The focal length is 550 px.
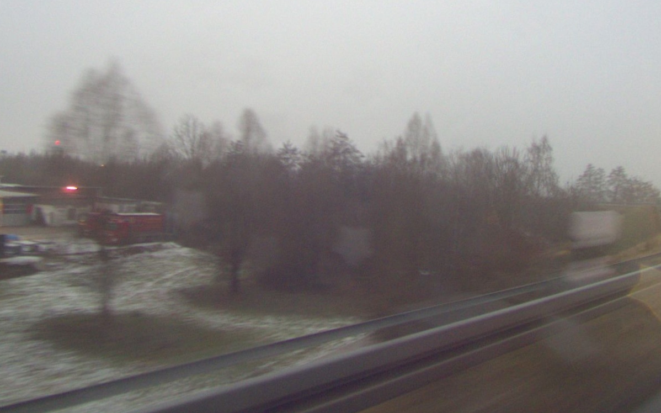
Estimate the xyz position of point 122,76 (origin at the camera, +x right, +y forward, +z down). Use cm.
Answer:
(-1296, 3301, -781)

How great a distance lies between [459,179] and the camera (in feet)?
188

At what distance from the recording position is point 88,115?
32.9m

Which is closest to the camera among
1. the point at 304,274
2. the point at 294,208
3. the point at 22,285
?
the point at 22,285

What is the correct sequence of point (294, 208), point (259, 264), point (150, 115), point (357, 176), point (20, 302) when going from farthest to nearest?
point (357, 176), point (294, 208), point (259, 264), point (20, 302), point (150, 115)

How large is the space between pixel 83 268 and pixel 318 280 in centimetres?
2240

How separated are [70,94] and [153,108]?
492 centimetres

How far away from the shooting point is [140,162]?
32.0 meters

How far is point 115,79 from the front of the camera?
33.4 meters

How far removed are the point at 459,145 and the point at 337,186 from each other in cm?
1357

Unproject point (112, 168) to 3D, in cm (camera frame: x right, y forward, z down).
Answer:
(-1275, 3100, -210)

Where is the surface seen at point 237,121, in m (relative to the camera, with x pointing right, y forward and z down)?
(-8.13, 47.22, -7.19)

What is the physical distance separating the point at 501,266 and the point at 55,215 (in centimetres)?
2702

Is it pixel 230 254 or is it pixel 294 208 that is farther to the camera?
pixel 294 208

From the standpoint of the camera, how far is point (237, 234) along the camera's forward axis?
148 ft

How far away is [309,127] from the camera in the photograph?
51254 millimetres

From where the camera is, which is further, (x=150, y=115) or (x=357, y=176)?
(x=357, y=176)

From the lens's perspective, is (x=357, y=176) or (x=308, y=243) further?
(x=357, y=176)

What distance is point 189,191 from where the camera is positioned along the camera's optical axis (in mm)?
48110

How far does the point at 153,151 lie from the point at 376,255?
59.2ft

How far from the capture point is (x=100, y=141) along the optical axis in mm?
31581

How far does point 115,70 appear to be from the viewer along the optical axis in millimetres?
32976

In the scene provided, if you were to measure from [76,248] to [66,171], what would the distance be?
4.52m
